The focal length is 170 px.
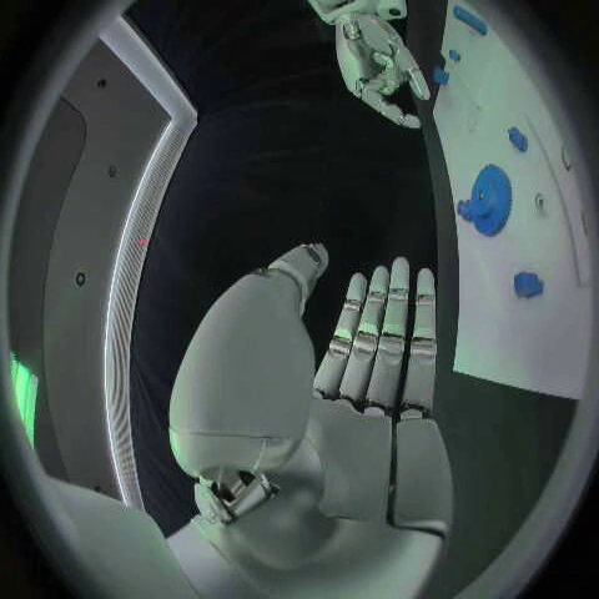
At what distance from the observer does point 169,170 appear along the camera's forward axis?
2.515ft

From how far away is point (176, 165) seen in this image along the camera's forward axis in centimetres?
78.9

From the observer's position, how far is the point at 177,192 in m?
0.717

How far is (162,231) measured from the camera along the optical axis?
0.693m

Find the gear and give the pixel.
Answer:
(489, 201)

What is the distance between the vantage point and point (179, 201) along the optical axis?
0.699 m
